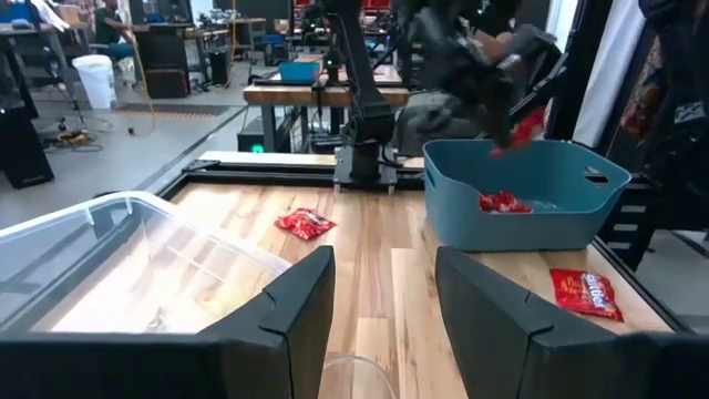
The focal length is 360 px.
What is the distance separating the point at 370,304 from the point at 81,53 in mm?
5736

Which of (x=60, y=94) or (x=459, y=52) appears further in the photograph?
(x=60, y=94)

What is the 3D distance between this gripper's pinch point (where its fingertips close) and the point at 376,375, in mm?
287

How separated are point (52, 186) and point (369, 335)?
10.763 ft

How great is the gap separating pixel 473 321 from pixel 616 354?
38mm

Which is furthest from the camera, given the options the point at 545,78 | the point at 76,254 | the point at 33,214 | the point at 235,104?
the point at 235,104

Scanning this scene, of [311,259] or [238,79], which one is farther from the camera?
[238,79]

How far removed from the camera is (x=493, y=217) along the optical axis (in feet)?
1.613

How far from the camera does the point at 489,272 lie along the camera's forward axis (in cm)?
8.6

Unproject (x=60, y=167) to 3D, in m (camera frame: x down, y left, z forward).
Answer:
(-0.297, 2.521, 3.020)

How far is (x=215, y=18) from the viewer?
16.617 ft

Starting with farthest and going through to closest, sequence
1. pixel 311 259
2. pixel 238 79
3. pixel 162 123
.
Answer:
pixel 238 79 → pixel 162 123 → pixel 311 259

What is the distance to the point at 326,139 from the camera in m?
2.858

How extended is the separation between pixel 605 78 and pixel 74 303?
3575 millimetres

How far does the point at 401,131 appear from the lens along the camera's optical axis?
2.428 ft

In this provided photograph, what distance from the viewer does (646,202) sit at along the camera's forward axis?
70.8cm

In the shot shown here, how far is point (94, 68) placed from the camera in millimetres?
4409

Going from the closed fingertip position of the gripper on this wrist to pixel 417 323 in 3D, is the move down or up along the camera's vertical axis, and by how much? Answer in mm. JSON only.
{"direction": "down", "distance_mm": 120}

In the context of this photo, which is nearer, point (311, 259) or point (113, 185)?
point (311, 259)

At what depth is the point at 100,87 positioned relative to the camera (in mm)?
4488

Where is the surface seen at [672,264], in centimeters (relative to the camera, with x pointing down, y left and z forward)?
(34.5, -177.5, 199.3)

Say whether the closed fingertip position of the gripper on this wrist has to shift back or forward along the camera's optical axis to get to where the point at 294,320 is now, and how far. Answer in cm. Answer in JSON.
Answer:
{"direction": "back", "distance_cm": 4.7}

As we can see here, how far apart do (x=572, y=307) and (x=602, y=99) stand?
10.459 feet

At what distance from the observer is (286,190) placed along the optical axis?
71.9cm

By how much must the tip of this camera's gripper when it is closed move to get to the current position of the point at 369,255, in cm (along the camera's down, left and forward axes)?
(5.9, -0.9, 42.1)

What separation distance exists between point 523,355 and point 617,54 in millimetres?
3551

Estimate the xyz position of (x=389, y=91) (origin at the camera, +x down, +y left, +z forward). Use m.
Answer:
(-0.523, -0.153, 1.687)
